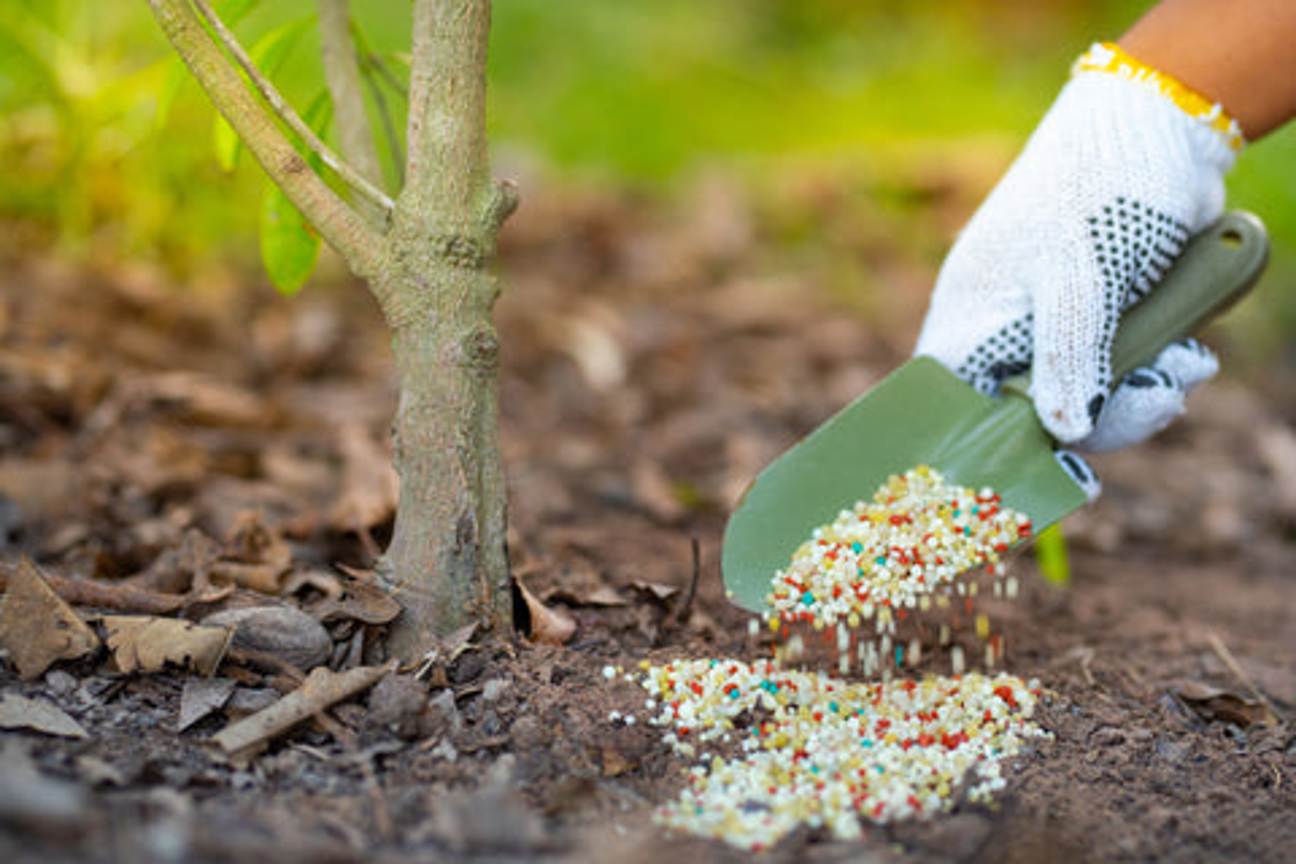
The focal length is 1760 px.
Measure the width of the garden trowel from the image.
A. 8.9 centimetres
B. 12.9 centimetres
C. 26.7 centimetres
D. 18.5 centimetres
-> A
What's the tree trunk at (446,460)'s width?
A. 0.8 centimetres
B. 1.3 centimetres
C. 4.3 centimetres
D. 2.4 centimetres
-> C
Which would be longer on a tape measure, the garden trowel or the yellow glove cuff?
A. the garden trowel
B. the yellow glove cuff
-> A
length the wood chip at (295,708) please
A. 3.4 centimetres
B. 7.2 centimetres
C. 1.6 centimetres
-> B
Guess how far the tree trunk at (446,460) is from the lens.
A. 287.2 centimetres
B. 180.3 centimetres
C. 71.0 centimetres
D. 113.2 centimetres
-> C
